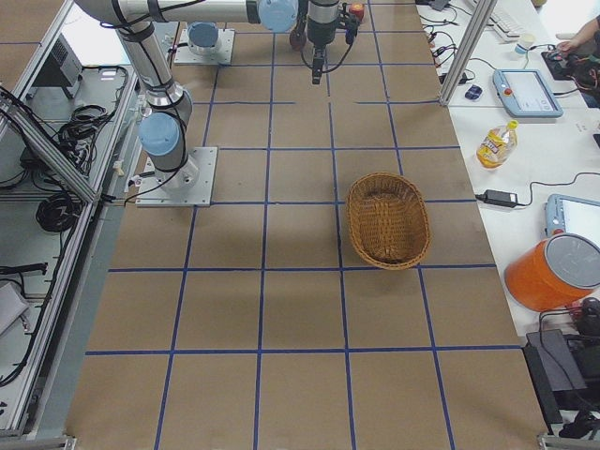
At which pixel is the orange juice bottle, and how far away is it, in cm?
(498, 142), 126.5 cm
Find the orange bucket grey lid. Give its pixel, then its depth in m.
(557, 271), 0.919 m
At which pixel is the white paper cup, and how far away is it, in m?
(525, 41), 1.627 m
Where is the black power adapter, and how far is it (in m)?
(506, 199), 1.254 m
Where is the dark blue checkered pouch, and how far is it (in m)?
(473, 92), 1.524 m
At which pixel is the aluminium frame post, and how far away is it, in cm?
(481, 19), 109.7 cm
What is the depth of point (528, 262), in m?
0.993
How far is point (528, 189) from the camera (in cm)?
129.7
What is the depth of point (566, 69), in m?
1.579
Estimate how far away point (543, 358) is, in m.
0.924
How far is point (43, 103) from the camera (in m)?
2.357
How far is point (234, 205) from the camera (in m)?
1.177
